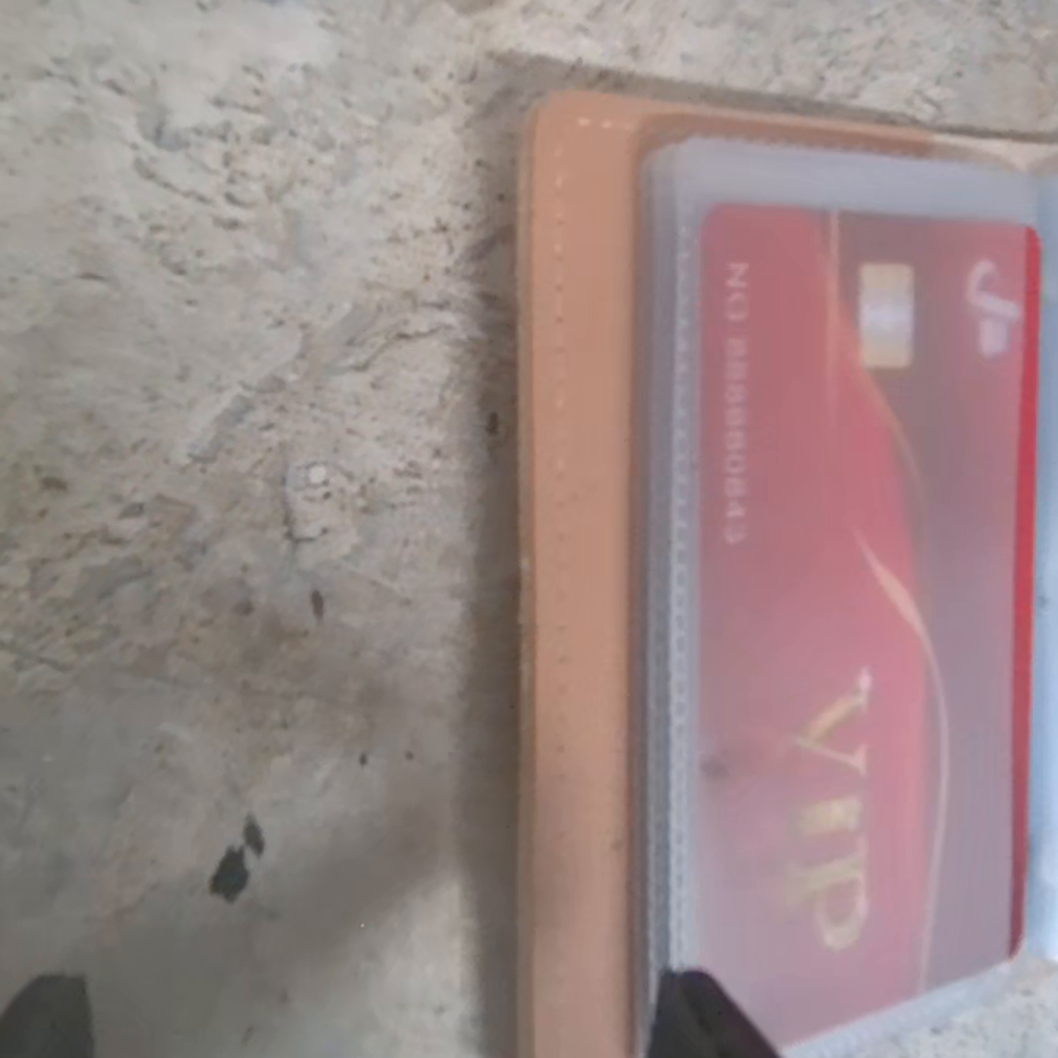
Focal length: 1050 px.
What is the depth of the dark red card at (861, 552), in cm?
11.1
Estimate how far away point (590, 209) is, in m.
0.11
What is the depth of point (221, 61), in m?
0.10
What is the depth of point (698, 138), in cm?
10.5
